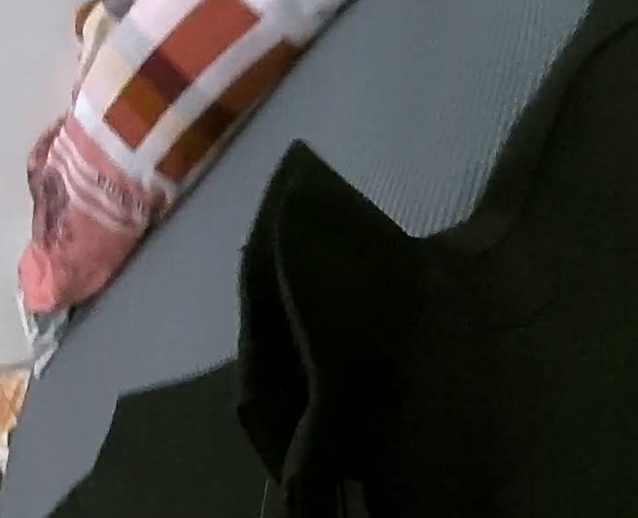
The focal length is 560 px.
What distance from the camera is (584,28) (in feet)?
0.638

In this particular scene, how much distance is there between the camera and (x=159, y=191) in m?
0.507

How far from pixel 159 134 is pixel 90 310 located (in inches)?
11.54

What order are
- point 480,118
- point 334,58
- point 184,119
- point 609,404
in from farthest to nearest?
point 184,119 → point 334,58 → point 480,118 → point 609,404

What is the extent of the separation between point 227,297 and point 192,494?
0.132 metres

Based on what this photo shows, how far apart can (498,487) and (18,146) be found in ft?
2.430

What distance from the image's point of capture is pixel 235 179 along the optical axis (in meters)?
0.435

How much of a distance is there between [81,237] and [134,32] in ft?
0.740

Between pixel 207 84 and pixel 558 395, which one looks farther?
pixel 207 84

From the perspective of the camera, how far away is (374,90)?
12.64 inches

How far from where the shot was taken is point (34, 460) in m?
0.598

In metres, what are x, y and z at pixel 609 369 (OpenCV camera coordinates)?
(0.075, 0.026, 0.127)

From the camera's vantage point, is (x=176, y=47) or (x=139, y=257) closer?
(x=176, y=47)

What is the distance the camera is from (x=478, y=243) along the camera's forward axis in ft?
0.605

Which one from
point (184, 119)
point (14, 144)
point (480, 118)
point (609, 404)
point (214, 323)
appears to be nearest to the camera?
point (609, 404)

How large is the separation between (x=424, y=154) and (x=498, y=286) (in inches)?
3.99

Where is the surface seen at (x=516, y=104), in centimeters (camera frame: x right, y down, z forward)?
(8.1, -6.7, 21.6)

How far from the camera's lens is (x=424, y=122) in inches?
10.38

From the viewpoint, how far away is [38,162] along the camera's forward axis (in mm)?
653

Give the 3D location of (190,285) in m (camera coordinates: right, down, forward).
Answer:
(-0.096, 0.018, 0.407)

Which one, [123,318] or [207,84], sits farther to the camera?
[123,318]

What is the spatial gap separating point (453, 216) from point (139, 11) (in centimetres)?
38.2

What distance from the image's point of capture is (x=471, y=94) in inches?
9.62
